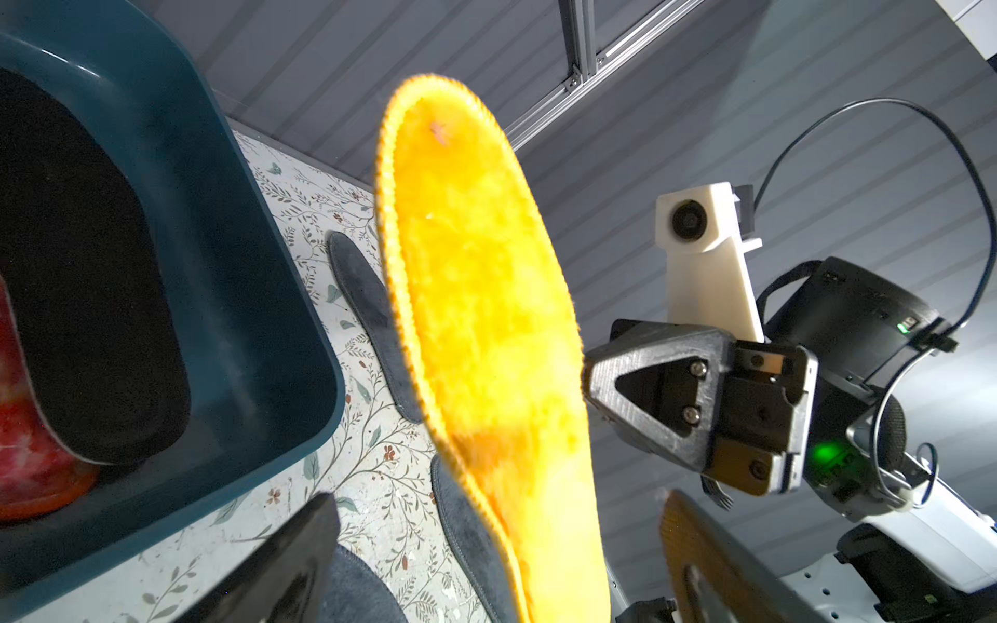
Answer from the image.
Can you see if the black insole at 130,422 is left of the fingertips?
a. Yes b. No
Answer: a
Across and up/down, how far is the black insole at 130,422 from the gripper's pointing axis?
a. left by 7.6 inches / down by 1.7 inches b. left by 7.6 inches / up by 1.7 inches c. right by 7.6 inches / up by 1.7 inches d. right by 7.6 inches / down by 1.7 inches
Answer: a
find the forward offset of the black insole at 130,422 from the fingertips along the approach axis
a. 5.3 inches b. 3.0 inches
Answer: b
